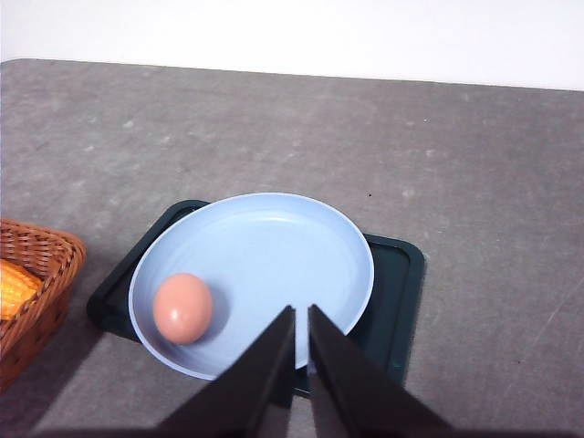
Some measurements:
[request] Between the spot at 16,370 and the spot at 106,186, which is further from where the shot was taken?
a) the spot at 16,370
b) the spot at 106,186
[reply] b) the spot at 106,186
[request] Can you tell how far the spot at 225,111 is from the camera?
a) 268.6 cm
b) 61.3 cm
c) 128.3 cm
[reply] b) 61.3 cm
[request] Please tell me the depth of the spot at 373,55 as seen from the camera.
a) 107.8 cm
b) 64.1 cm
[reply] b) 64.1 cm
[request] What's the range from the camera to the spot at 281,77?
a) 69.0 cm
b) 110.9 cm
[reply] a) 69.0 cm
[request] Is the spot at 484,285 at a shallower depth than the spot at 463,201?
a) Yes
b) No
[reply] a) Yes
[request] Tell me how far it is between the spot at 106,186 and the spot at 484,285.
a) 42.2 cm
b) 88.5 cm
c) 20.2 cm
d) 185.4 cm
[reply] a) 42.2 cm
